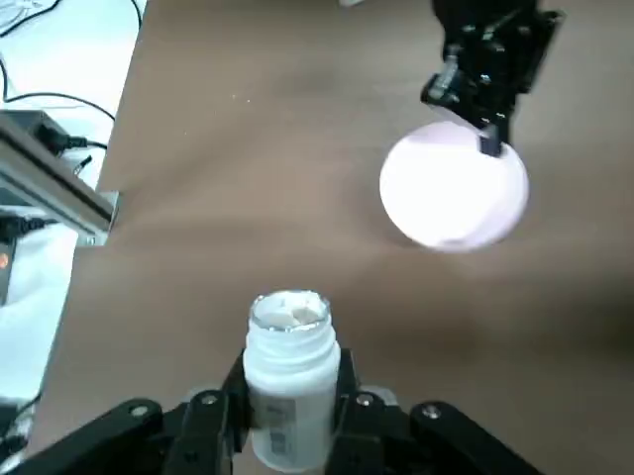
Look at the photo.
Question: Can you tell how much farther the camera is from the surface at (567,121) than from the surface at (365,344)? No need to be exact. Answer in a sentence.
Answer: Along the optical axis, the surface at (567,121) lies beyond the surface at (365,344) by 79 millimeters.

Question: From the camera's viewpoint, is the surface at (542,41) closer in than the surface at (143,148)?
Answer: yes

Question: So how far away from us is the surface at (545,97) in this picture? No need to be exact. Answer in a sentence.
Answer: From the viewpoint of this photo, the surface at (545,97) is 489 millimeters away.

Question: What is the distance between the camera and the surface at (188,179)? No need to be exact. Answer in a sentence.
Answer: The distance from the camera to the surface at (188,179) is 497 millimeters.

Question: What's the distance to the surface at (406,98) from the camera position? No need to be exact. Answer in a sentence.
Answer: The surface at (406,98) lies at roughly 512 millimeters from the camera.

